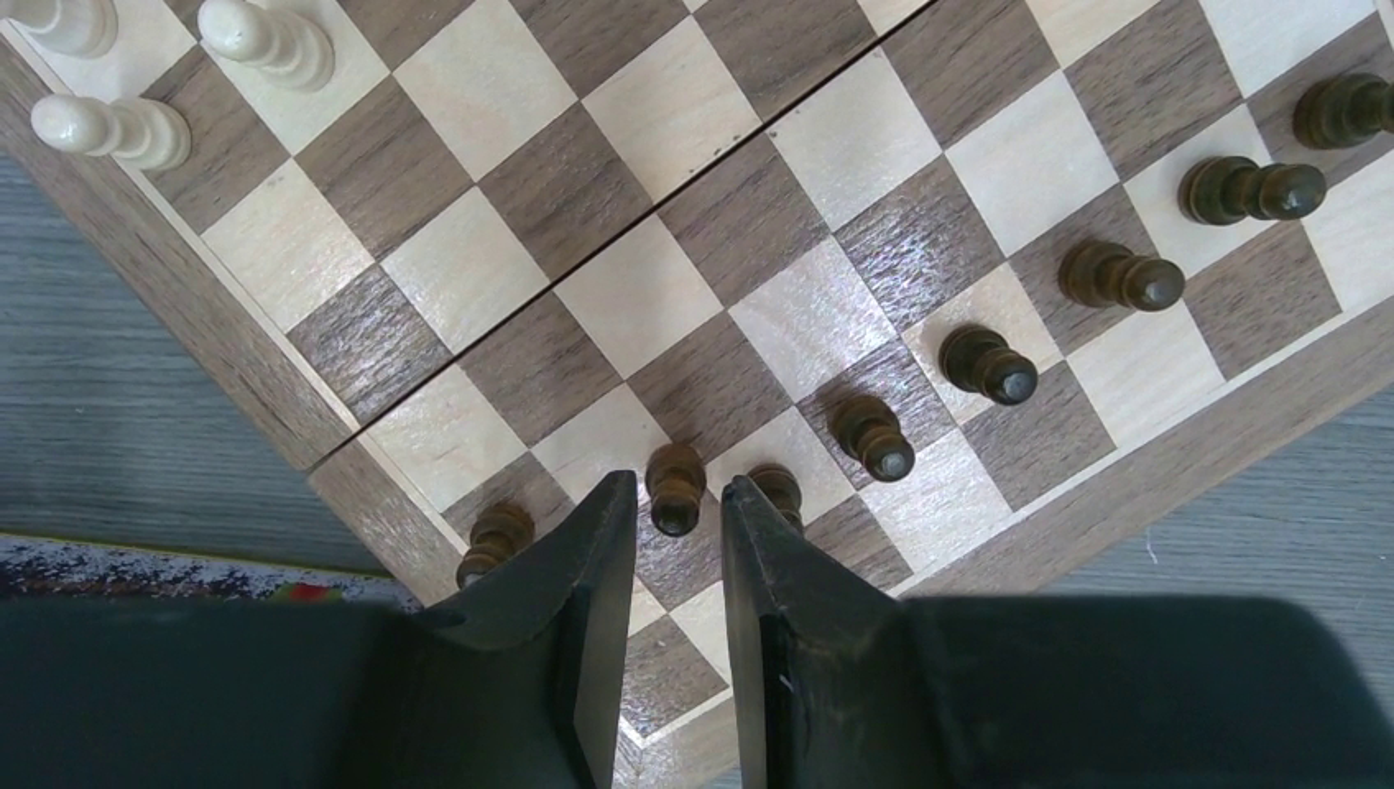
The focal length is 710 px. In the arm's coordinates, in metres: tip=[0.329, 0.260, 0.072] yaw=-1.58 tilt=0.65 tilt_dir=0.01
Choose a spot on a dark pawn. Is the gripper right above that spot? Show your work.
Dark pawn: pixel (674, 493)
Where the gripper would land: (676, 458)
Gap right in the image ≈ 0.000 m
Gap up in the image ≈ -0.005 m
Image right, in the arm's axes = (cos(yaw), sin(yaw)) = (cos(-1.58), sin(-1.58)) = (-0.009, -1.000)
Image up, in the arm's axes = (-sin(yaw), cos(yaw)) = (1.000, -0.009)
Move = gap right · image right + gap up · image up = 0.000 · (-0.009, -1.000) + (-0.005) · (1.000, -0.009) = (-0.005, 0.000) m
Target = tip + move = (0.329, 0.260) + (-0.005, 0.000) = (0.324, 0.260) m
Length of the move = √((-0.005)² + 0.000²) = 0.005 m
Lined up (within 0.02 m)? 0.005 < 0.02, so yes
